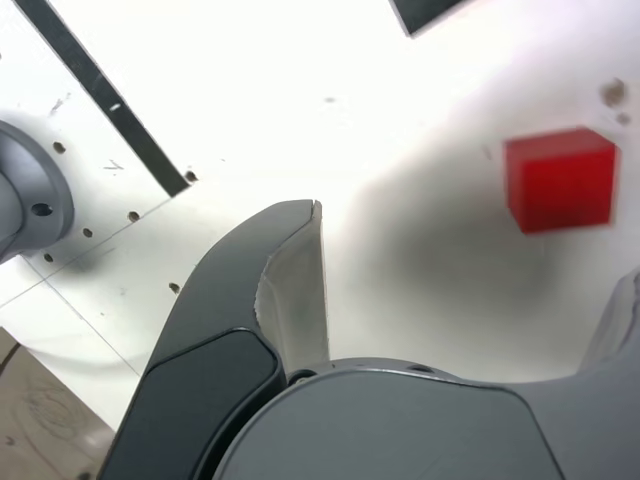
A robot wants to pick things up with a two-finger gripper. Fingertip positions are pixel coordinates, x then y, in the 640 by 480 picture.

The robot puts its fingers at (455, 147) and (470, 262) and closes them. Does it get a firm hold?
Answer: No

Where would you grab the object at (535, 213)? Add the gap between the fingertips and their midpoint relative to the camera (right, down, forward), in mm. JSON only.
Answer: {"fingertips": [[547, 103], [549, 234]], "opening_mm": 75, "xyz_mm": [126, -36, 210]}

